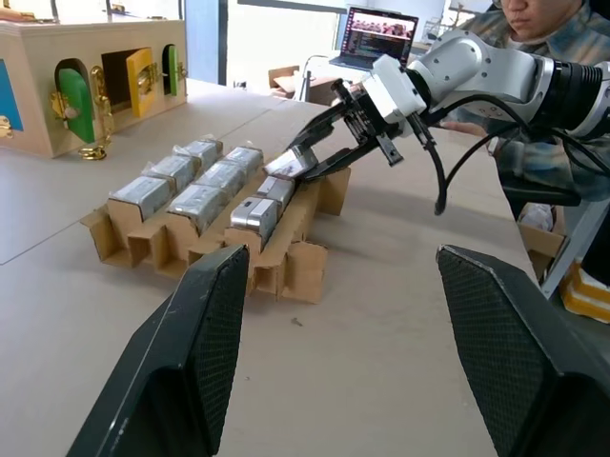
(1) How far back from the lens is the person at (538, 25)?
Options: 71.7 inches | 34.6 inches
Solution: 34.6 inches
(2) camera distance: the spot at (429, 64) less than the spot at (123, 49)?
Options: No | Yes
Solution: Yes
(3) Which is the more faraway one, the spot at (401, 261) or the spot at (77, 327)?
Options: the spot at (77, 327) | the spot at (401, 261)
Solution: the spot at (401, 261)
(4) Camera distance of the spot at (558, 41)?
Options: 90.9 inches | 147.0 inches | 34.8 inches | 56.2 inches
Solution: 34.8 inches
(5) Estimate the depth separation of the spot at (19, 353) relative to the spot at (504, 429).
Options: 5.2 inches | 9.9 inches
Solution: 5.2 inches
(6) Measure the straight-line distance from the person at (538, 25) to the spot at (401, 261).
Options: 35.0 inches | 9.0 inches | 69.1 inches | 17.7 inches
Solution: 35.0 inches
